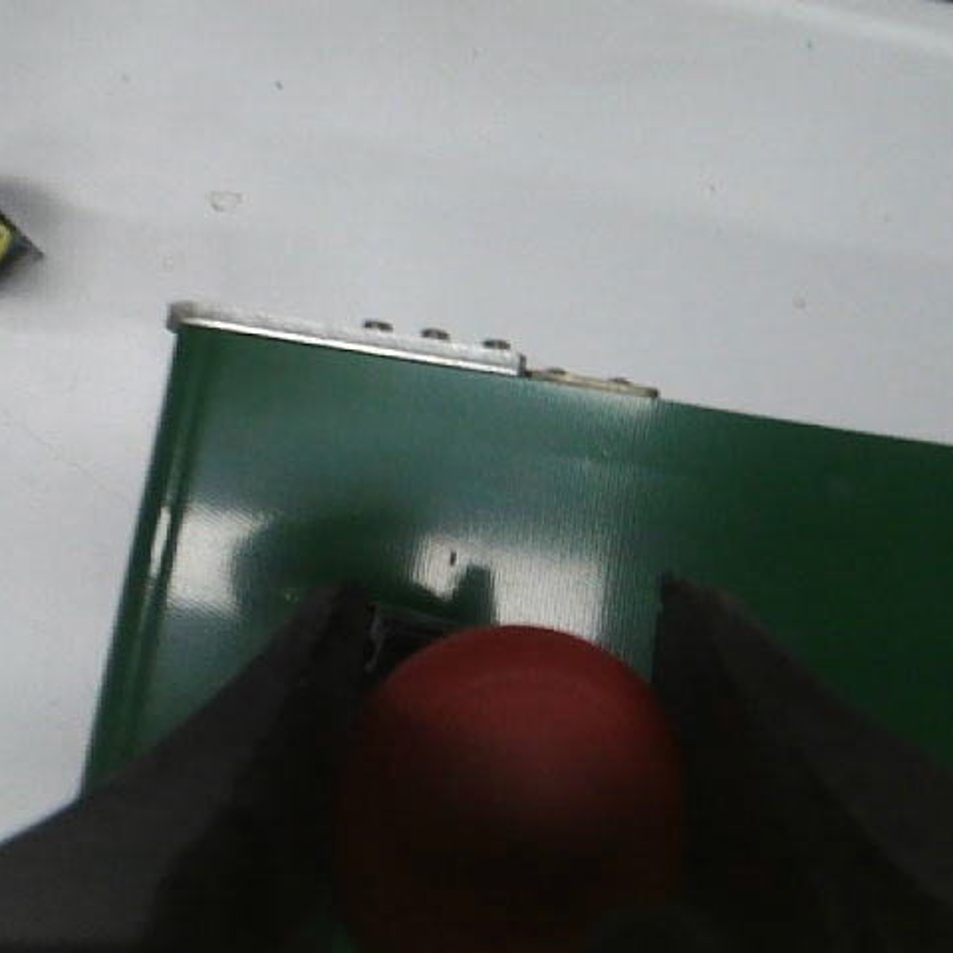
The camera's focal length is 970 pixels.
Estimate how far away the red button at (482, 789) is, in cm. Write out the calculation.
Physical span: about 3.7 cm
Endpoints: (334, 789), (680, 789)
Span in the image = 680 - 334 = 346 px
Depth = focal length * physical span / span in the image = 970 * 3.7 / 346 = 10.4 cm
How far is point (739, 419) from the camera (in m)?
0.230
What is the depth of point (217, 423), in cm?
21.2
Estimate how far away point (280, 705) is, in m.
0.091
